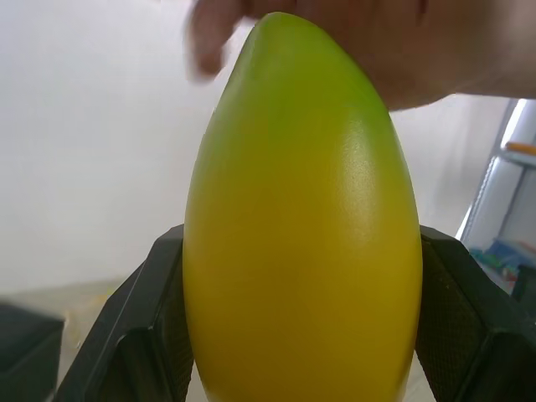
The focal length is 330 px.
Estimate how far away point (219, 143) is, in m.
0.067
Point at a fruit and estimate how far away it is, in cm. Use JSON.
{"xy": [302, 263], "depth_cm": 5.8}
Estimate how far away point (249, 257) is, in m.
0.060
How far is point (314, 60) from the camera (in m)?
0.069
